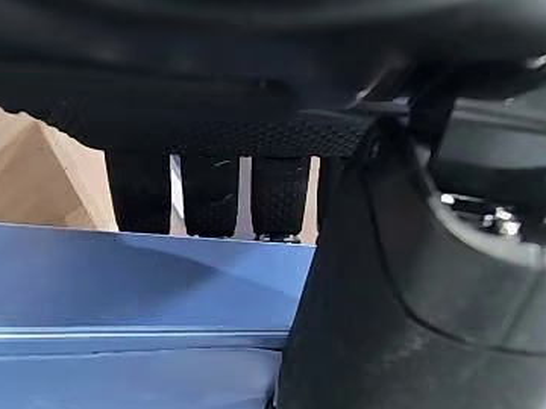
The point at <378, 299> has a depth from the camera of 0.057 metres.
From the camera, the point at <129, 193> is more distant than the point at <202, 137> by 0.038 metres.
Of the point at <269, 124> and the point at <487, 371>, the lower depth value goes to the point at <487, 371>.
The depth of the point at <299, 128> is 0.086 metres.
